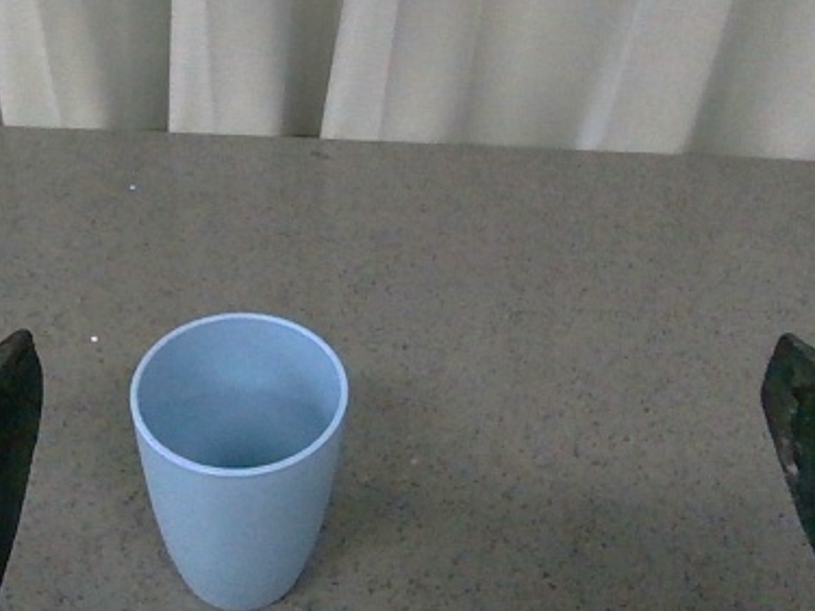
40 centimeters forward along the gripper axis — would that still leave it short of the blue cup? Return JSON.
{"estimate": false}
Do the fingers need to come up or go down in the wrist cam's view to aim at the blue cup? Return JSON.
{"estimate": "down"}
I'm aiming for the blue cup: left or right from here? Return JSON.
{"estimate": "left"}
